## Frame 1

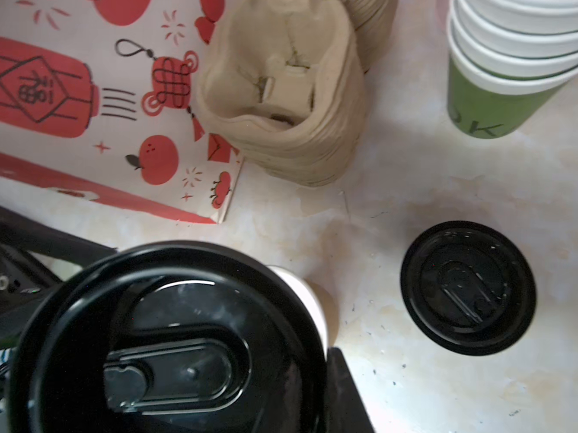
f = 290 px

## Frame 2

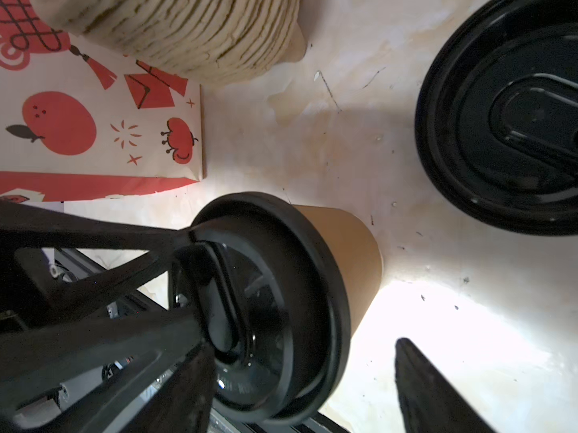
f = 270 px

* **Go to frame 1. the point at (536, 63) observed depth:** 13.7cm.
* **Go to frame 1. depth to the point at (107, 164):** 22.3cm.
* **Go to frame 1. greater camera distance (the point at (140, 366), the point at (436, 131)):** The point at (436, 131).
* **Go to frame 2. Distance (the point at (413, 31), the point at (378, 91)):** 3.5cm.
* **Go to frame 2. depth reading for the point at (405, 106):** 15.4cm.
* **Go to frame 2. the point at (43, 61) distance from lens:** 17.6cm.
